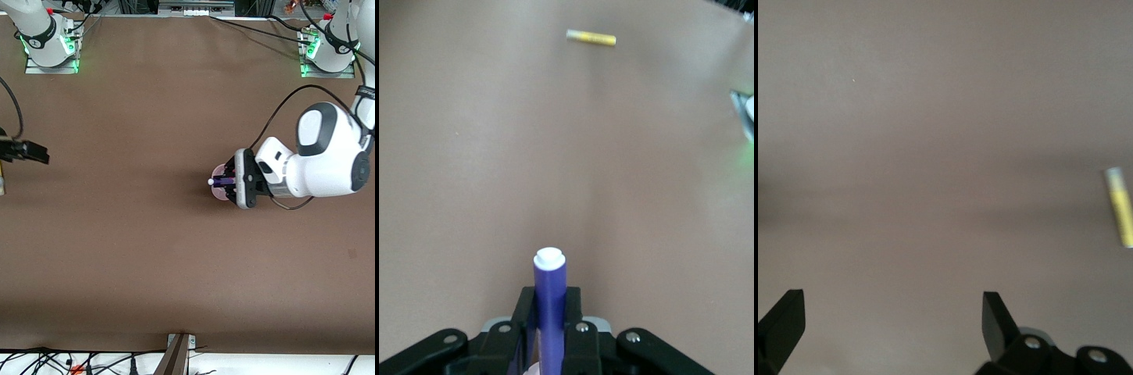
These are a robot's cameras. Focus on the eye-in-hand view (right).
The yellow pen located at (1122, 207) sits on which side of the fingers, left or right? Answer: right
How far should the end effector advance along its axis to be level with the yellow pen located at (1122, 207) (centimetres)? Digits only. Answer: 28.5
